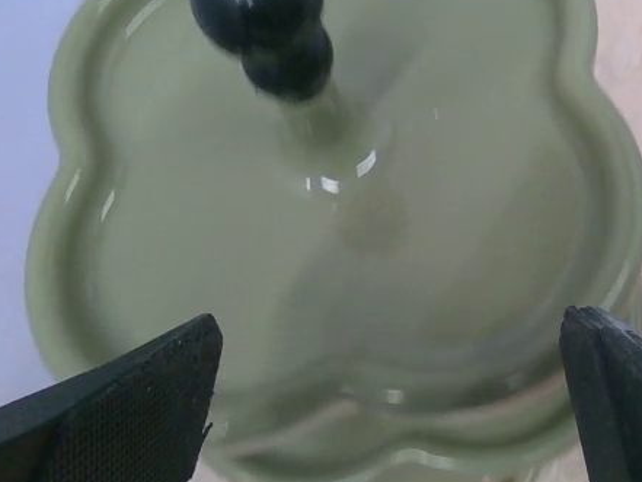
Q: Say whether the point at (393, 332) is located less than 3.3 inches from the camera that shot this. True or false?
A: False.
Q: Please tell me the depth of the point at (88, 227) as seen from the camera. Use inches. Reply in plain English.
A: Relative to the camera, the point at (88, 227) sits at a depth of 8.0 inches.
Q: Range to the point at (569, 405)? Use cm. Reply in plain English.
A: The z-distance from the camera to the point at (569, 405) is 15.1 centimeters.
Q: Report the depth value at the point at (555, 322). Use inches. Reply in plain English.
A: The camera is separated from the point at (555, 322) by 6.2 inches.
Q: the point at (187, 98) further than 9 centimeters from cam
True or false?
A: True.
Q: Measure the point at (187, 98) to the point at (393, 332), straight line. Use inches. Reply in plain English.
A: Taking depth into account, the point at (187, 98) and the point at (393, 332) are 4.2 inches apart.
